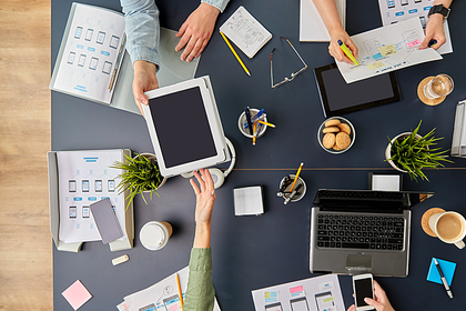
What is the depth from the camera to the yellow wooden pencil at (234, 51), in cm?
120.8
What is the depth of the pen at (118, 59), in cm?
121.7
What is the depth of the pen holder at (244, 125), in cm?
117.0
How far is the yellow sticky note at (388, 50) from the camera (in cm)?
116.0
